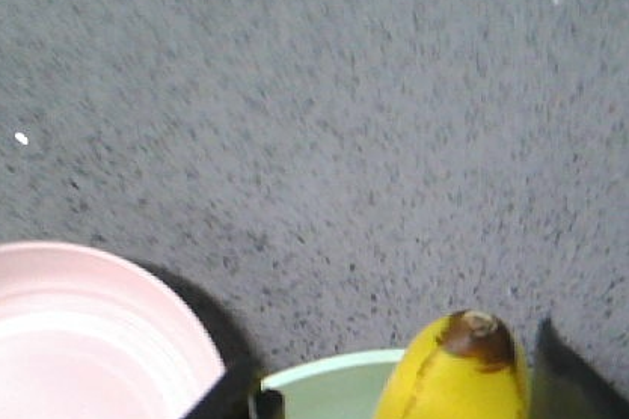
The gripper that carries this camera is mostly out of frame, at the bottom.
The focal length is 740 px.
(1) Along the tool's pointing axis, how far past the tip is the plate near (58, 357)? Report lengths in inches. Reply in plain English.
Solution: In the gripper's forward direction, the gap from the tips to the plate near (58, 357) measures 6.5 inches.
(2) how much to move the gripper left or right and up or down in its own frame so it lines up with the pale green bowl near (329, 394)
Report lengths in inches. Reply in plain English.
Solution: To center the pale green bowl near (329, 394) on the tool axis, the gripper moves 0.8 inches left and 2.0 inches down.
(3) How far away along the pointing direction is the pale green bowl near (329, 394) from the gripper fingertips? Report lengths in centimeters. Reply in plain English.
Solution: The gripper's remaining advance to be level with the pale green bowl near (329, 394) is 7.6 centimeters.
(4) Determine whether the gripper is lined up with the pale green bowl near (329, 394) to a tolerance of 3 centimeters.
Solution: No.
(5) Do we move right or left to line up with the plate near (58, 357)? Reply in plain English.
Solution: To line up with the plate near (58, 357), the gripper must shift left.
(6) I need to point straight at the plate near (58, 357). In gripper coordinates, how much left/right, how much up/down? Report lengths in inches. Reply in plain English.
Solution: The alignment correction needed for the plate near (58, 357) in the gripper's frame is 5.5 inches left and 3.8 inches down.
